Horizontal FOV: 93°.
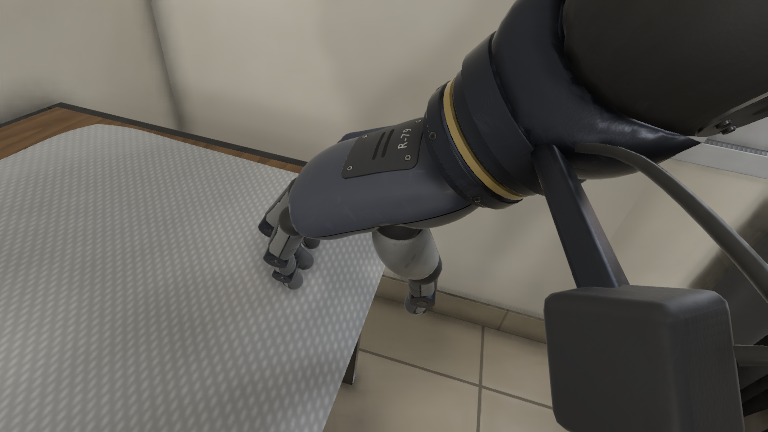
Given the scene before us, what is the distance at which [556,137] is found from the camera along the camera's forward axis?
11.2cm

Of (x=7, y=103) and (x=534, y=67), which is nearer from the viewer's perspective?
(x=534, y=67)

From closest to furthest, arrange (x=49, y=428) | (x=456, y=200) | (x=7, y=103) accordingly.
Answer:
(x=456, y=200) < (x=49, y=428) < (x=7, y=103)

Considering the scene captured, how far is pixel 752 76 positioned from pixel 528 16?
6.0 cm

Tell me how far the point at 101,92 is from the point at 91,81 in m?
0.021

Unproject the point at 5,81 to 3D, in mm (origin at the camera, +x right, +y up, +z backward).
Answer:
(-448, 159, -436)

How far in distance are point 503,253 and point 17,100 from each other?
761mm

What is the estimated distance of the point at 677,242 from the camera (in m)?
0.611

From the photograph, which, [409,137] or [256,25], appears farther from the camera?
[256,25]

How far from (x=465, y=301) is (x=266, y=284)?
60.6 cm

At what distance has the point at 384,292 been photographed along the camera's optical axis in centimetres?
85.6

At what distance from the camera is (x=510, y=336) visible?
82.5cm

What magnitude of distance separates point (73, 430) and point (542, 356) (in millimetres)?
808

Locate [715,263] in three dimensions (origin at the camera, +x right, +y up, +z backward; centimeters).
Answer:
(55.4, -7.9, -61.5)

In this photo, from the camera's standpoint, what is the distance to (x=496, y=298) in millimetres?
788

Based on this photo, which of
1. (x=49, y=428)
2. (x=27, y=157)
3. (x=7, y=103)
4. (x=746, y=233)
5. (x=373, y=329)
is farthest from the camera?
(x=373, y=329)

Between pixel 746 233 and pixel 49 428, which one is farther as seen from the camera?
pixel 746 233

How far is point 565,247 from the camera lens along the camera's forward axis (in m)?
0.087

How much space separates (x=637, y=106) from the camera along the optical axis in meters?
0.103

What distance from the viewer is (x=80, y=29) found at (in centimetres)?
50.3

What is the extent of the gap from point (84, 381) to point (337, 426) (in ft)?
1.674

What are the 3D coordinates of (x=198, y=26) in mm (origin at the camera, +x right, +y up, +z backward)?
(-303, 309, -602)

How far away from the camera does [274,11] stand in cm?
55.7
